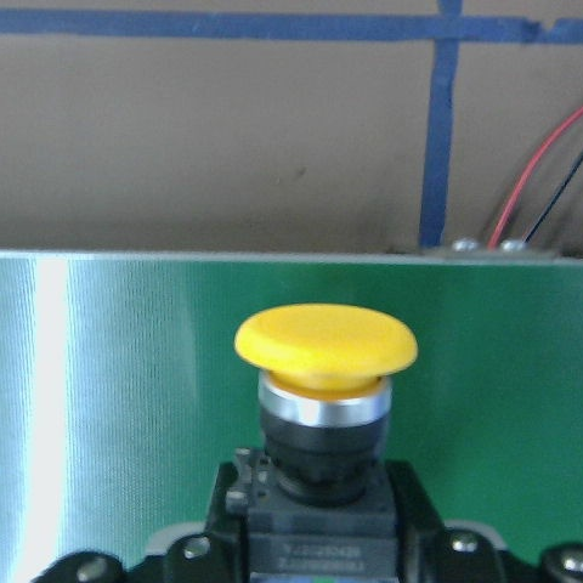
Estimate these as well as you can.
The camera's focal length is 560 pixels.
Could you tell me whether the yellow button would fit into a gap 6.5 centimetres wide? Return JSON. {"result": true}
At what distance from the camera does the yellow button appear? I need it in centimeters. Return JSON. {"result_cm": 12.8}
